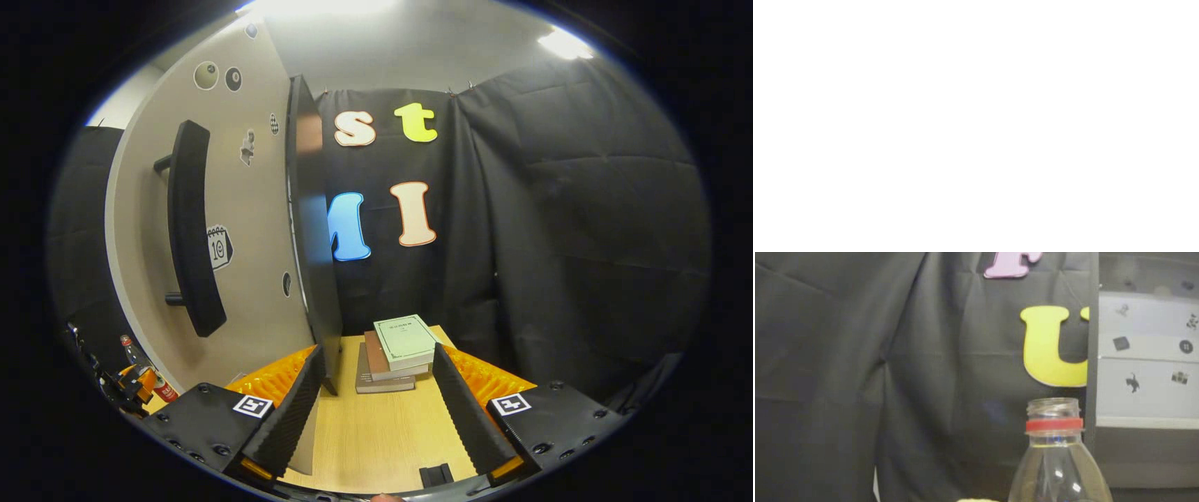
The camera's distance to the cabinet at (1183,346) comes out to 55.2 cm.
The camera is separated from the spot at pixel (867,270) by 91.8 cm.
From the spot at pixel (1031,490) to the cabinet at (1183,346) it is 69.7 cm.
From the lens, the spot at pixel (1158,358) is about 57.9 cm away.
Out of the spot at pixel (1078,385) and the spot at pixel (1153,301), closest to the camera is the spot at pixel (1153,301).
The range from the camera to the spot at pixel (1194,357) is 53.3 cm.
